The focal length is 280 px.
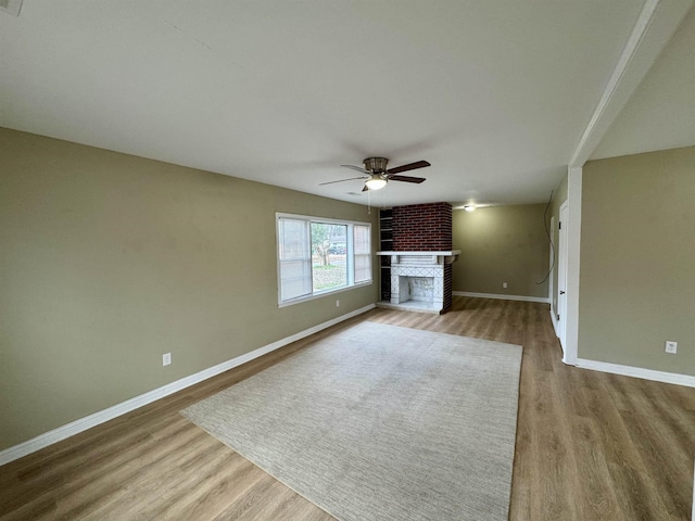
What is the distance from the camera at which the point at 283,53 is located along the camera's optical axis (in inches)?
50.1

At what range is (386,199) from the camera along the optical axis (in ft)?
17.8

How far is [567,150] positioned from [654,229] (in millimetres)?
1293

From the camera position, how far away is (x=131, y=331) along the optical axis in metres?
2.61

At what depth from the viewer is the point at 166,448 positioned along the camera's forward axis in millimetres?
2096

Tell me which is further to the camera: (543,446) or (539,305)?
(539,305)

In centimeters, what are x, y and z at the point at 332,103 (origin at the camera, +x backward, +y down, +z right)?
(-173, -99, -9)

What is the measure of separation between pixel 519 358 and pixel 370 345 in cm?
192

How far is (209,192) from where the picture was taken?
325 centimetres

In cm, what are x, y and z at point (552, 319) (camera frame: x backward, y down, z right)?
(-507, 109, 377)

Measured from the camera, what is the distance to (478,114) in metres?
1.90

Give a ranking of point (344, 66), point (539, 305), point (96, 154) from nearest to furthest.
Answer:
point (344, 66), point (96, 154), point (539, 305)

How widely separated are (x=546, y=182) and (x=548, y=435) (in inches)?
142

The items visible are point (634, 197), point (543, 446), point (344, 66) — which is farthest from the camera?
point (634, 197)

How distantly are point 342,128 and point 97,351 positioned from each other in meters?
2.81

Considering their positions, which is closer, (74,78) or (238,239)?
(74,78)

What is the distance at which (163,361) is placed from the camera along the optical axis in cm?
284

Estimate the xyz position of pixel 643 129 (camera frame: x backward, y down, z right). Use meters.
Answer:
(-2.24, -1.07, 2.41)

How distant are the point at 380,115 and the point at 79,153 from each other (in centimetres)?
250

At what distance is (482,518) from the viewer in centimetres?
149

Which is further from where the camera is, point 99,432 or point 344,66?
point 99,432

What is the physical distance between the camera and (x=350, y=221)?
18.9 ft

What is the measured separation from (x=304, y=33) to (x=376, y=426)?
2.62 meters
